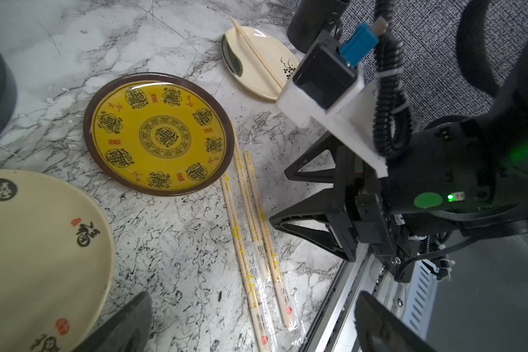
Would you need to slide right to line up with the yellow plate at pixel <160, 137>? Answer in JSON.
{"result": false}
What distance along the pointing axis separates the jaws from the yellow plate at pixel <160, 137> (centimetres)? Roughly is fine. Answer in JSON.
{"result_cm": 16}
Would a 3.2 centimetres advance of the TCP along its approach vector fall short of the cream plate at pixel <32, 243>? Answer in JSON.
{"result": true}
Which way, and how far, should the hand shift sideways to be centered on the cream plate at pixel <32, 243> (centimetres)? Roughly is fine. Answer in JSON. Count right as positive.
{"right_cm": -16}
